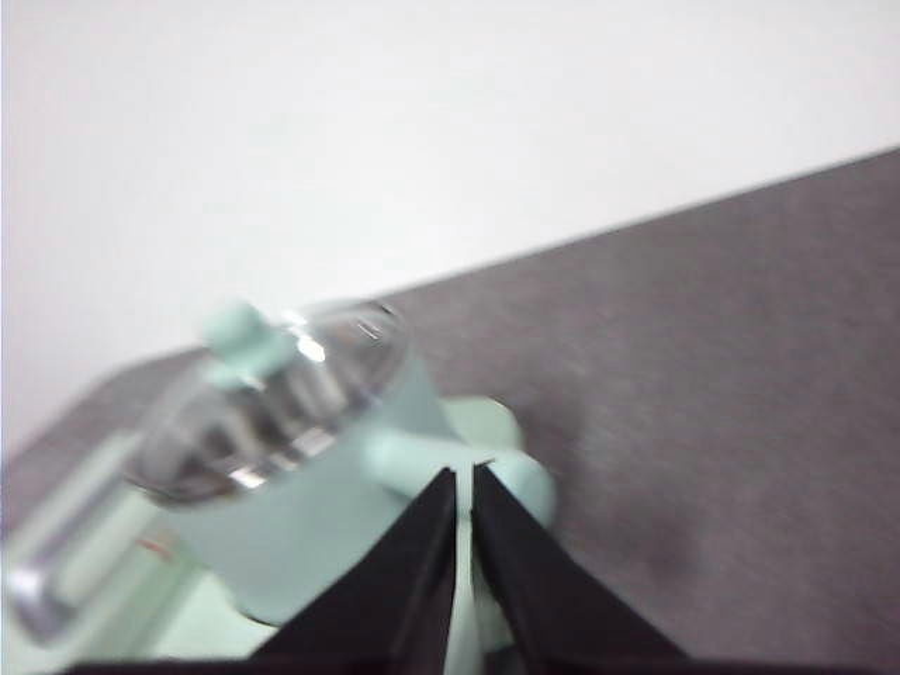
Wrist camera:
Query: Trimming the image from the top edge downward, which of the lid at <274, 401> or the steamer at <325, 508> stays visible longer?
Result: The steamer.
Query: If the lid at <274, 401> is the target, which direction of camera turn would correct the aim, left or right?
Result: Left.
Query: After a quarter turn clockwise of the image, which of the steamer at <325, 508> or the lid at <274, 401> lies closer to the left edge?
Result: The steamer.
